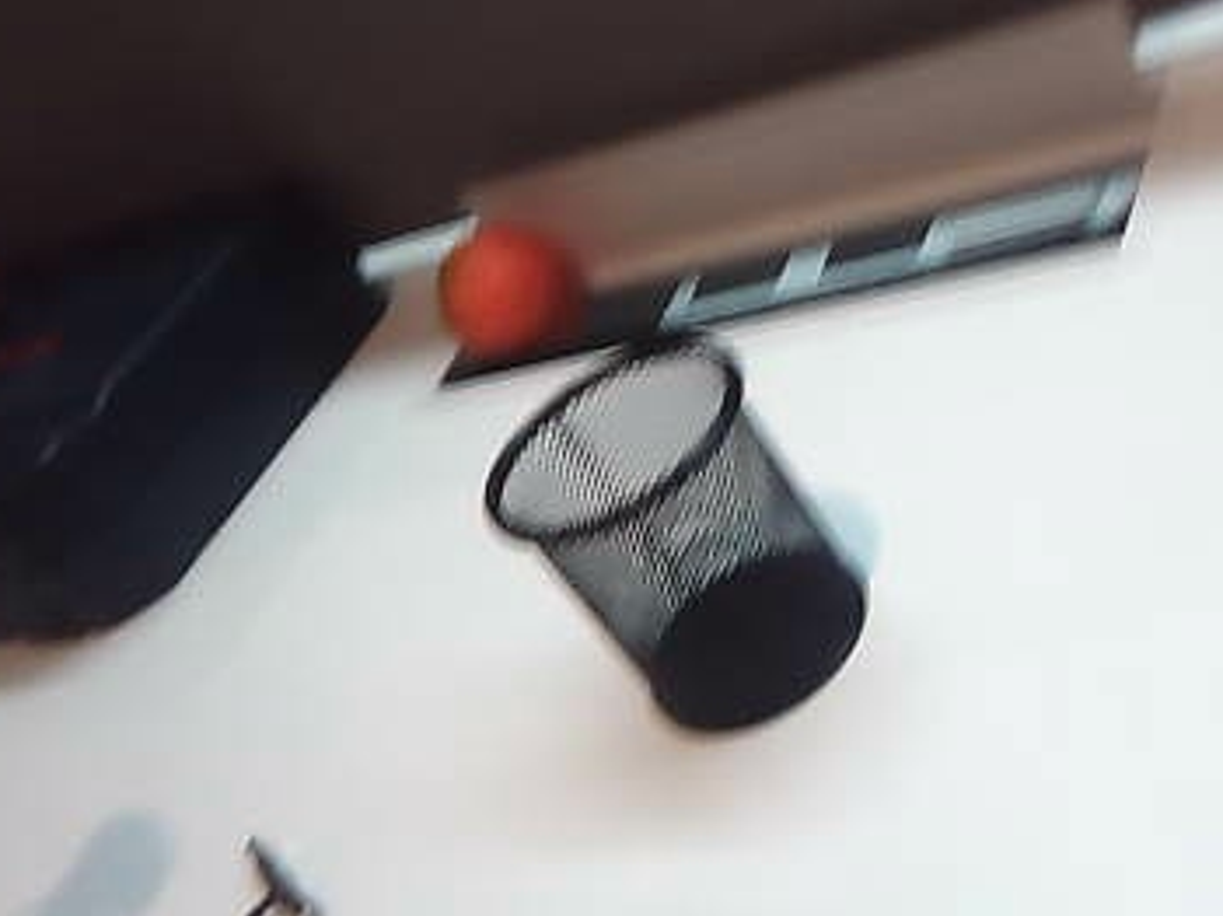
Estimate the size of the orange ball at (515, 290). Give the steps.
Real span ~ 7.2 cm
Edges: (438, 290), (585, 290)
Apparent span = 585 - 438 = 147 px
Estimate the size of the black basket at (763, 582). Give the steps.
Real span ~ 12.7 cm
Edges: (569, 390), (826, 680)
Apparent span = sqrt((826 - 569)**2 + (680 - 390)**2) = 387 px
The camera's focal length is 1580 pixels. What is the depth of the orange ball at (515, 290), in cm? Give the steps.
Distance = focal length * real span / apparent span = 1580 * 7.2 / 147 = 77.4 cm
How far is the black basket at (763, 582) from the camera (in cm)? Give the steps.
Distance = focal length * real span / apparent span = 1580 * 12.7 / 387 = 51.9 cm
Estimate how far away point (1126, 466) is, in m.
0.518
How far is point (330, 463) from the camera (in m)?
0.808
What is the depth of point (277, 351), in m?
0.854
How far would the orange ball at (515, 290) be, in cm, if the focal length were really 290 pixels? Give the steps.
Distance = focal length * real span / apparent span = 290 * 7.2 / 147 = 14.2 cm
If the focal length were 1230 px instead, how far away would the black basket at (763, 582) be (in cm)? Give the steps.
Distance = focal length * real span / apparent span = 1230 * 12.7 / 387 = 40.4 cm
